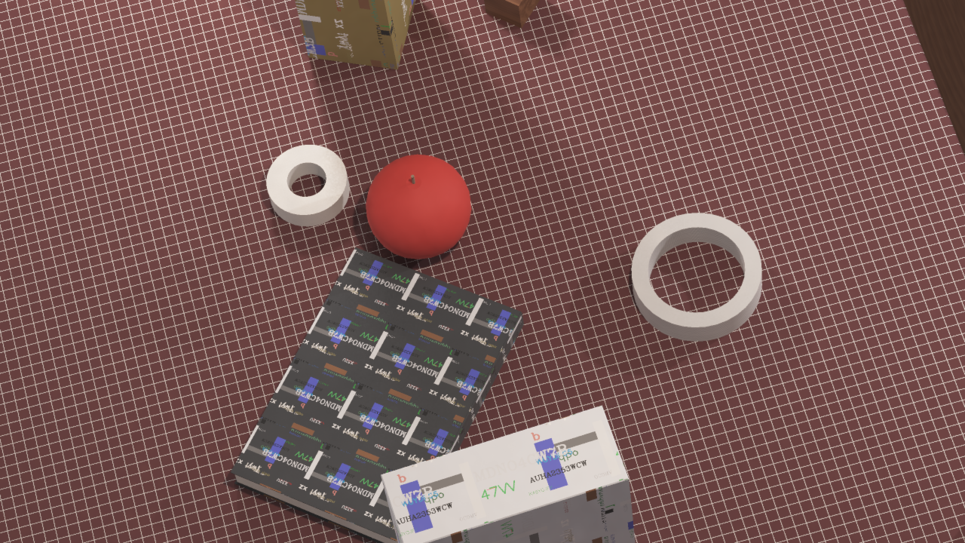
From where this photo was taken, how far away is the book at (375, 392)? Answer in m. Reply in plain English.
In camera coordinates, the book at (375, 392) has a depth of 2.55 m.
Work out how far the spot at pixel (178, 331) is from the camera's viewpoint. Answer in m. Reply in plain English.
The photo places the spot at pixel (178, 331) at a depth of 2.61 m.
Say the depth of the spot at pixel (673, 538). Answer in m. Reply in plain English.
From the lens, the spot at pixel (673, 538) is about 2.49 m away.
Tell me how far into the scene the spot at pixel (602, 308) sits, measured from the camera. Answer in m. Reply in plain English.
From the viewpoint of this photo, the spot at pixel (602, 308) is 2.59 m away.
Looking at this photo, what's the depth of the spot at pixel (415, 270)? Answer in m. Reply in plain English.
The photo places the spot at pixel (415, 270) at a depth of 2.62 m.
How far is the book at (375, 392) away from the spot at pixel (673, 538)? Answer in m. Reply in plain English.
Measured in 3D, the distance from the book at (375, 392) to the spot at pixel (673, 538) is 0.26 m.
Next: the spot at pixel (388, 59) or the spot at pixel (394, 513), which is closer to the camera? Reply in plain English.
Of the spot at pixel (388, 59) and the spot at pixel (394, 513), the shallower in depth is the spot at pixel (394, 513).
